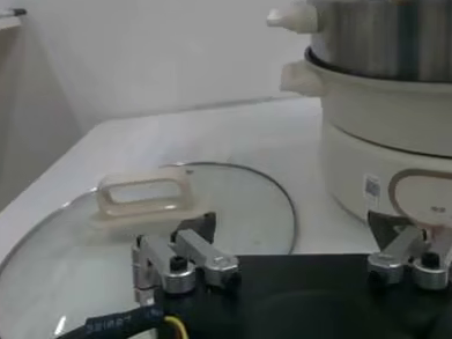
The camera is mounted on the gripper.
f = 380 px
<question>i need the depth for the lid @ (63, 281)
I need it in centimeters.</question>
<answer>The depth is 33 cm.</answer>
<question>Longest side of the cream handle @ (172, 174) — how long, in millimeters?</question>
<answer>Around 89 mm, longest side.</answer>
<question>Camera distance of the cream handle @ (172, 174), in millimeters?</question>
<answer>Somewhere near 354 mm.</answer>
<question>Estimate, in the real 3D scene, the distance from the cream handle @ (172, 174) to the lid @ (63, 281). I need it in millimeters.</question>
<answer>roughly 131 mm</answer>
